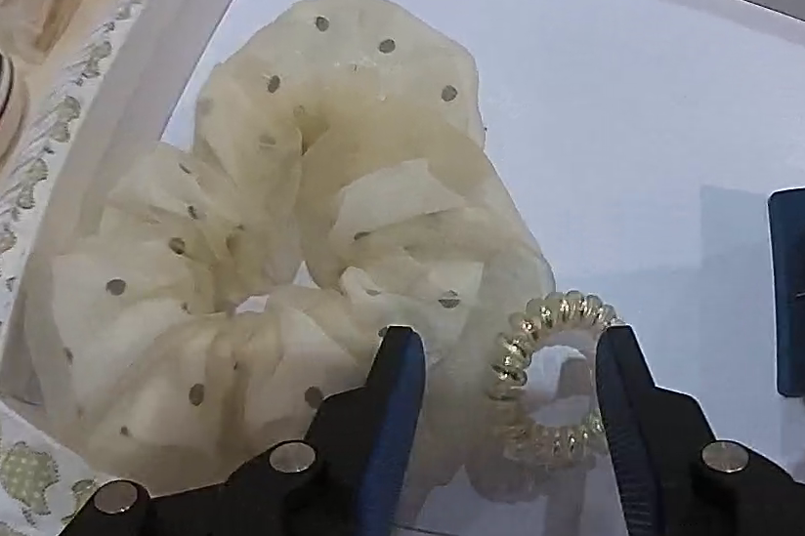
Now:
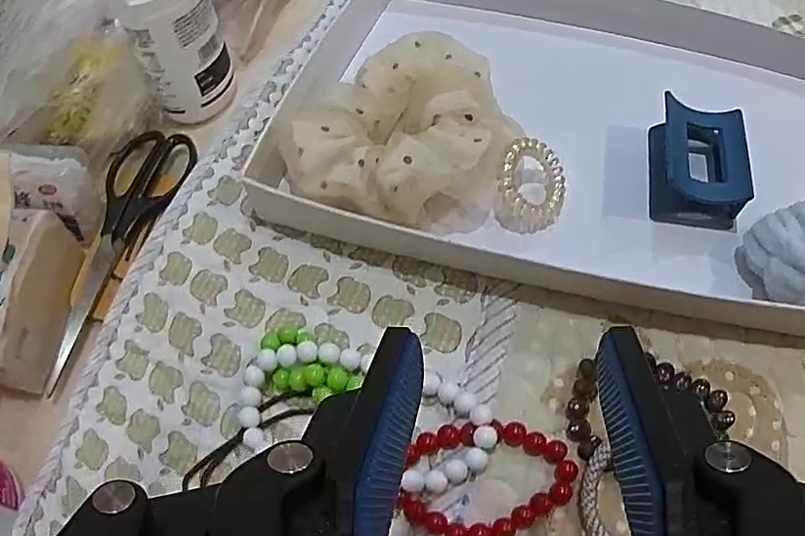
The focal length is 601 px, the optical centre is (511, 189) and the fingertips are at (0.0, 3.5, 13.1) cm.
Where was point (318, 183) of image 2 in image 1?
[116, 428]
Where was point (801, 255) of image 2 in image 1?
out of view
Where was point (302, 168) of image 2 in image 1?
[77, 398]
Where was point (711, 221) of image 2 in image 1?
out of view
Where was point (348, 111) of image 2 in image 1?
[171, 219]
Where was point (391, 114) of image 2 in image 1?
[264, 214]
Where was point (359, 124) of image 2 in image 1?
[193, 252]
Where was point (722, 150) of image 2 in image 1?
out of view
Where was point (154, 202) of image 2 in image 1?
out of view
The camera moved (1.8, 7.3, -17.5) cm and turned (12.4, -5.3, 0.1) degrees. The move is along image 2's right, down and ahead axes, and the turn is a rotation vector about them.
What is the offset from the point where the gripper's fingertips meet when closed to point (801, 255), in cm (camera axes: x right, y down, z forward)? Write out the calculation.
Same point in image 1: out of view, so can't triangulate
Estimated depth ≈ 25.0 cm
Right of the camera ≈ 13.2 cm
Down from the camera ≈ 3.0 cm
Offset = (right, down, depth) - fingertips = (13.2, 3.0, 25.0) - (0.0, 3.5, 13.1) = (13.2, -0.5, 11.9) cm
If I closed now, would that point be between the fingertips? no
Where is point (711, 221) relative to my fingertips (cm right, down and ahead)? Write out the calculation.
Same point in image 1: out of view, so can't triangulate
Estimated depth ≈ 30.0 cm
Right of the camera ≈ 10.4 cm
Down from the camera ≈ 1.6 cm
Offset = (right, down, depth) - fingertips = (10.4, 1.6, 30.0) - (0.0, 3.5, 13.1) = (10.4, -1.9, 16.9) cm
If I closed now, would that point be between the fingertips? no
